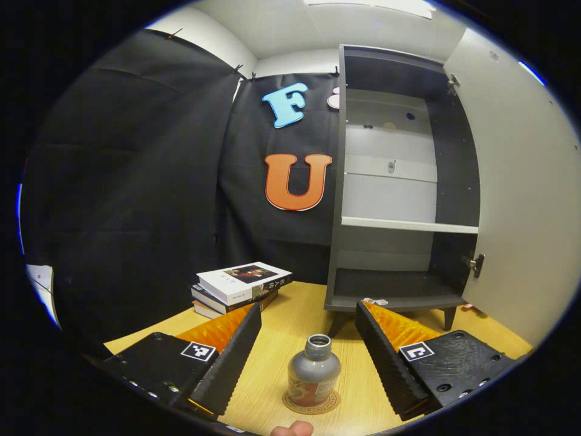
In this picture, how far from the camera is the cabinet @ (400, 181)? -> Somewhere near 53.9 cm.
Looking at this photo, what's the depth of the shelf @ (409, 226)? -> Roughly 30.8 cm.
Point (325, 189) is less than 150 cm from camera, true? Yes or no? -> Yes.
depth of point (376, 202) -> About 56.6 cm.
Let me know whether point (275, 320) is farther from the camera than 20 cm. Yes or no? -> Yes.
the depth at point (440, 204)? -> Somewhere near 47.7 cm.
